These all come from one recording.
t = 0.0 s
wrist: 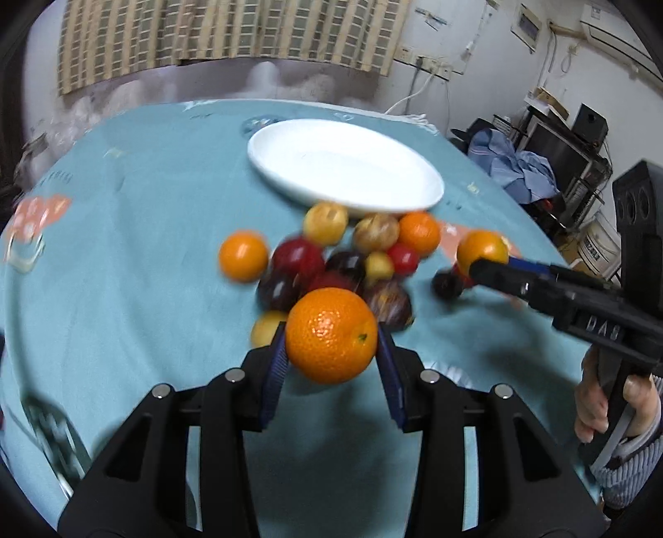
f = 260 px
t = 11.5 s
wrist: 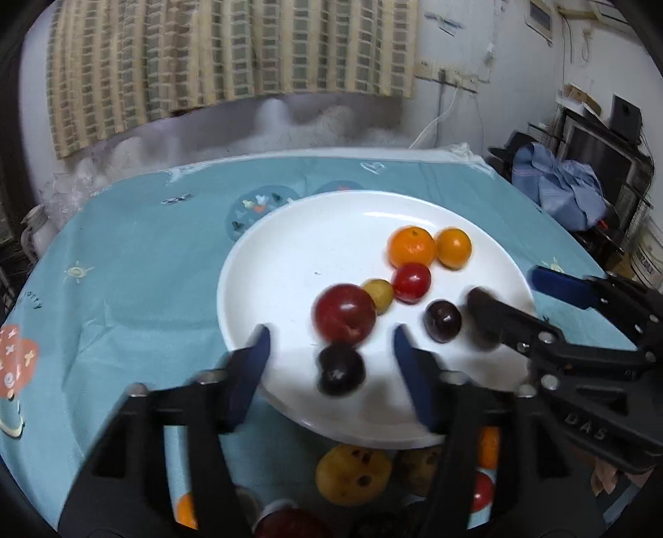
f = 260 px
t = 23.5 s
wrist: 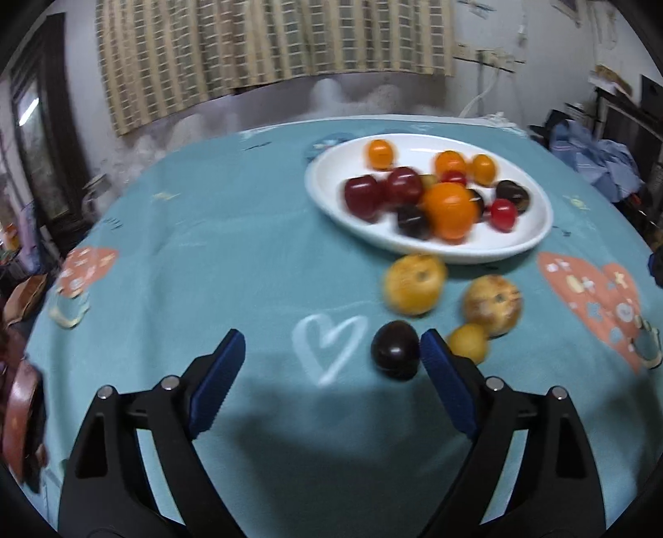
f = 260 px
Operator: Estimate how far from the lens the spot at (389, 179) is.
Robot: The depth is 20.7 centimetres.
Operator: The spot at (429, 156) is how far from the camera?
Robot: I'd say 30.8 centimetres.
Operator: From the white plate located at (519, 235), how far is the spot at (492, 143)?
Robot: ~28.6 centimetres
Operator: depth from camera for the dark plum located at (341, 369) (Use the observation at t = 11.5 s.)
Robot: About 13.0 centimetres.
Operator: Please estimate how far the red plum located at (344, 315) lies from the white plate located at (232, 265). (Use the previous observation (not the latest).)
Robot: Somewhere around 9.7 centimetres.
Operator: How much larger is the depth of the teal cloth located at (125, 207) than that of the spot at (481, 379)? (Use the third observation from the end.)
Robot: 3.8 centimetres, approximately.
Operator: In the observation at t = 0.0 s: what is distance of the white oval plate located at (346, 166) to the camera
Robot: Maybe 33.4 centimetres.
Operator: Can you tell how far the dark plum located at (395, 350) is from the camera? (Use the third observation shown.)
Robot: That's 11.8 centimetres.
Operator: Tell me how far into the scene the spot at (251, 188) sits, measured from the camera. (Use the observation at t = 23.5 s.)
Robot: Estimated at 29.8 centimetres.
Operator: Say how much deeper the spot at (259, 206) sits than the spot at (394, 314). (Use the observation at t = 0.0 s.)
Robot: About 7.5 centimetres further away.
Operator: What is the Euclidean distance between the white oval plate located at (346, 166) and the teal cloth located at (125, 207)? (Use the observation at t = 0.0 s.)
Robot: About 28.3 centimetres apart.
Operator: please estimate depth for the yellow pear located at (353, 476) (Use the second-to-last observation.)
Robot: It's roughly 8.5 centimetres from the lens.
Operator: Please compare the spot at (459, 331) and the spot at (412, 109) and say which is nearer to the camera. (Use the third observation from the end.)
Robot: the spot at (459, 331)
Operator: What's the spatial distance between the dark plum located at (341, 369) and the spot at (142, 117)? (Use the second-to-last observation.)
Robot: That's roughly 92.3 centimetres.
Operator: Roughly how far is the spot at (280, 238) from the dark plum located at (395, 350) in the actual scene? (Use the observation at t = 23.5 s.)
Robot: About 14.4 centimetres, straight-line.
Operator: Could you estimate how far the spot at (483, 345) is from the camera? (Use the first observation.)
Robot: 18.0 centimetres, roughly.
